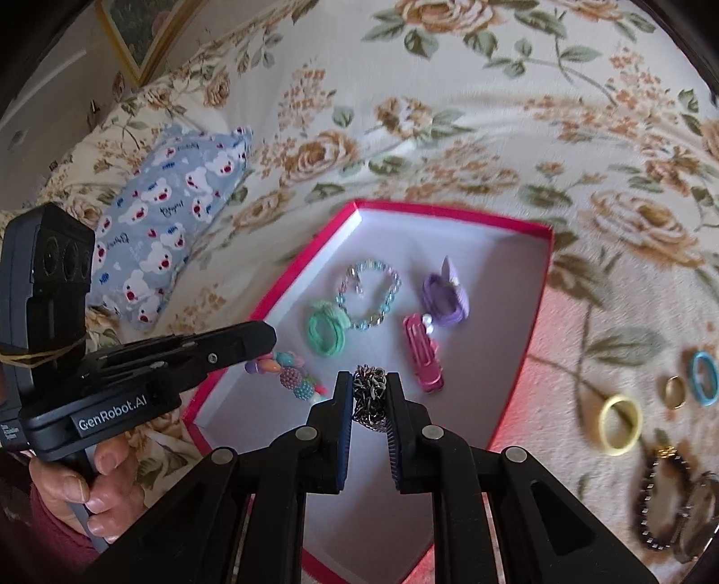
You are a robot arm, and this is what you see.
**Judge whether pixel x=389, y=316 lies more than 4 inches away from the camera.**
Yes

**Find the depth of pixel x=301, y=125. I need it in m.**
0.464 metres

